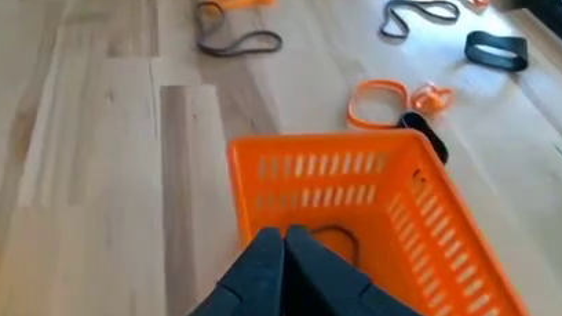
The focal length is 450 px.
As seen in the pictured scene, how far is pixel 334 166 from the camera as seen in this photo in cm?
25.9

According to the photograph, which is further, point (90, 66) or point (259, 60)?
point (259, 60)

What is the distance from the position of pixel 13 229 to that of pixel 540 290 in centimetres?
30.4

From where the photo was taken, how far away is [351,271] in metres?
0.080

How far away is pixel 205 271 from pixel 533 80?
34.7 cm

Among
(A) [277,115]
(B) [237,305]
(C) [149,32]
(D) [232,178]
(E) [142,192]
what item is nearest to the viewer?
(B) [237,305]

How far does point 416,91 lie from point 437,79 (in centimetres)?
5.0

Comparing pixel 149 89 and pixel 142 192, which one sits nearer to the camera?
pixel 142 192

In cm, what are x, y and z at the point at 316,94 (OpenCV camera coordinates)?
(2.7, -5.1, 36.5)

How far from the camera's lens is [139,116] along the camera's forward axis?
31.9cm

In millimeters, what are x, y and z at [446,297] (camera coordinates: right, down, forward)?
(82, 70, 229)

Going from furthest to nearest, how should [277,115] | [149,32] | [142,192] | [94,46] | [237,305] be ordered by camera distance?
[149,32], [94,46], [277,115], [142,192], [237,305]

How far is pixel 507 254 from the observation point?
0.282m

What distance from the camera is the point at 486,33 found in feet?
1.415

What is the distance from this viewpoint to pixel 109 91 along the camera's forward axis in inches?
13.13

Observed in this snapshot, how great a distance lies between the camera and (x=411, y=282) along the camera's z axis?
251 millimetres

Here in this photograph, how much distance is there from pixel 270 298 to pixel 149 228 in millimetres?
204

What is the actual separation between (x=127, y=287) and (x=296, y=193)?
0.353ft

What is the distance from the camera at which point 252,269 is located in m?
0.077

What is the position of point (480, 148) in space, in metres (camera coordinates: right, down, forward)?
(0.148, -0.007, 0.347)

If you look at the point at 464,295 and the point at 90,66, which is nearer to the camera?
the point at 464,295

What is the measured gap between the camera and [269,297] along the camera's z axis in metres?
0.068

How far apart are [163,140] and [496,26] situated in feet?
1.224
